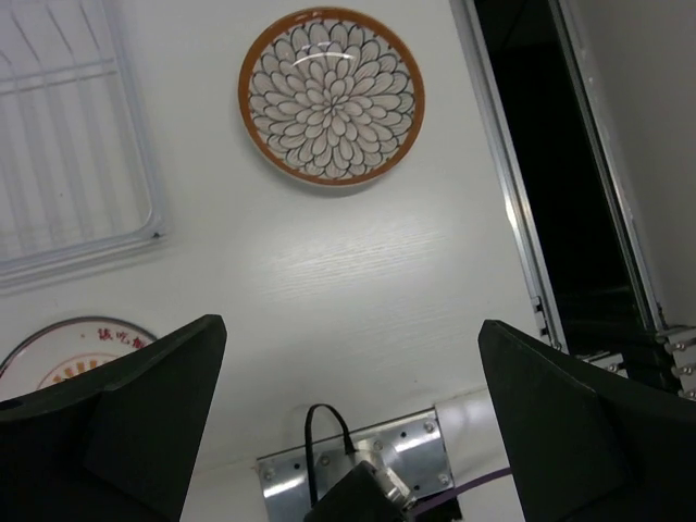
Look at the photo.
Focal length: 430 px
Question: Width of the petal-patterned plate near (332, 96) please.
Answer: 20.5cm

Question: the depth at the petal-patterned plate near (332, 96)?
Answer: 49.5cm

